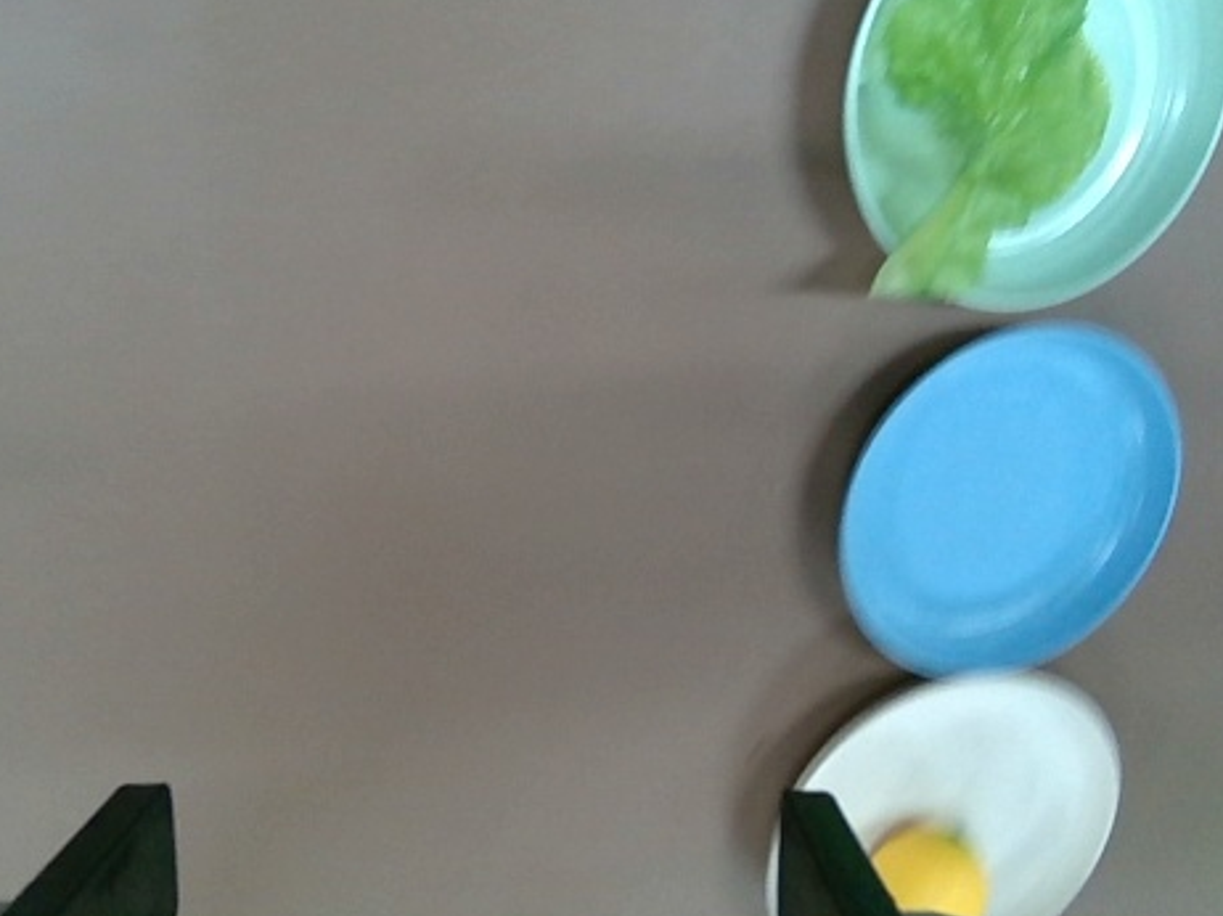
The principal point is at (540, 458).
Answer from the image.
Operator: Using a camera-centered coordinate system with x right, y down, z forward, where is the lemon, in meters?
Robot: (0.227, 0.240, 0.593)
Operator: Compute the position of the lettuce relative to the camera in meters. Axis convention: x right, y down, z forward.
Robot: (0.202, -0.184, 0.460)
